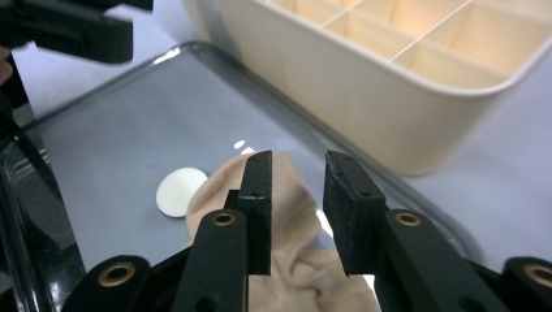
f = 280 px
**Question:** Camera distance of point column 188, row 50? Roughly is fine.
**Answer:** About 28 cm.

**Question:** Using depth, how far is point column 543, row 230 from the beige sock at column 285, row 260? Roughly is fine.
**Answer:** About 14 cm.

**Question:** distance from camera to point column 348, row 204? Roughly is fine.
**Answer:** About 7 cm.

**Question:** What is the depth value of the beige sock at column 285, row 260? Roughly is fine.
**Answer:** About 12 cm.

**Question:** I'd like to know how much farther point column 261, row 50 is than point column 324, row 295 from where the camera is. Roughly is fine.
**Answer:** About 9 cm.

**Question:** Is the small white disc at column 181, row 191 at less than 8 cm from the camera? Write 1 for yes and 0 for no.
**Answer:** 0

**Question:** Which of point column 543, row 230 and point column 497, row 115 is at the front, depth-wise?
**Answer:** Point column 543, row 230.

